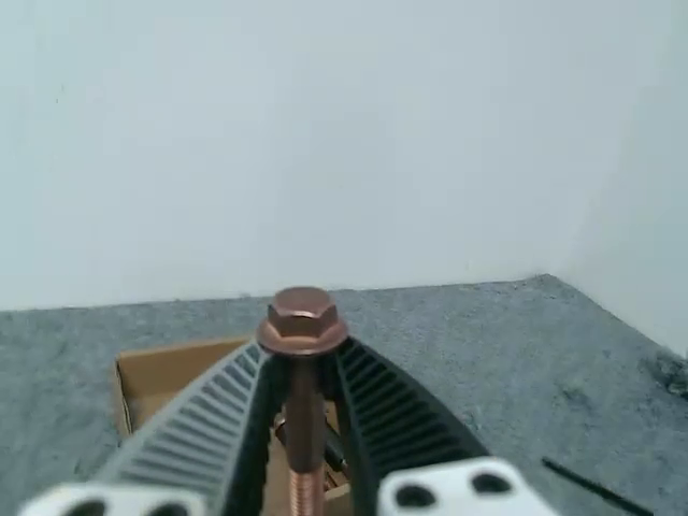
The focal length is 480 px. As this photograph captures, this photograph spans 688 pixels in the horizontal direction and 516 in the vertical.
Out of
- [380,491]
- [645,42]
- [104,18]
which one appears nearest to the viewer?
[380,491]

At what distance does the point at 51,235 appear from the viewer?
0.420 meters

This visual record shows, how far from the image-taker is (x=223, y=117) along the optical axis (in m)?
0.432

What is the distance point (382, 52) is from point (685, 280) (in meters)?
0.497

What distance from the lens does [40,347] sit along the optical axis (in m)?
0.381

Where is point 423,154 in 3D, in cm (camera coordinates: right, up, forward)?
(9.2, 12.5, 55.5)

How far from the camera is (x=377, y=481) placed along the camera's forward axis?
0.078 metres

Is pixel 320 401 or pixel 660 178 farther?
pixel 660 178

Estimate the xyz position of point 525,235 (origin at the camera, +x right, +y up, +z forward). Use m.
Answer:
(0.269, 0.040, 0.718)

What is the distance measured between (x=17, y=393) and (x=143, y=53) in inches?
10.50

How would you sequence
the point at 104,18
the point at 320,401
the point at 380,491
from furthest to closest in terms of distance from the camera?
the point at 104,18
the point at 320,401
the point at 380,491

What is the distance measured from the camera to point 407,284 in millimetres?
665

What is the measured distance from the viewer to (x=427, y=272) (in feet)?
2.201

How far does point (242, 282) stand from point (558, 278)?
19.49 inches

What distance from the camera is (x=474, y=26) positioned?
1.609 ft

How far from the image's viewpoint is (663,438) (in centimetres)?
48.3

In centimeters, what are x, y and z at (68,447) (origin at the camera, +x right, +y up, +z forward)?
(-17.8, -11.9, 31.5)

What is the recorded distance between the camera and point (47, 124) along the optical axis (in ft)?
1.224

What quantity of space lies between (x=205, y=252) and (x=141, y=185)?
96 mm

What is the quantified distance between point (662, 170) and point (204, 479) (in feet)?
2.446

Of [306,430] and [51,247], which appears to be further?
[51,247]

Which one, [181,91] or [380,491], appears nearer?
[380,491]

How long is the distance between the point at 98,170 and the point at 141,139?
4.4 centimetres
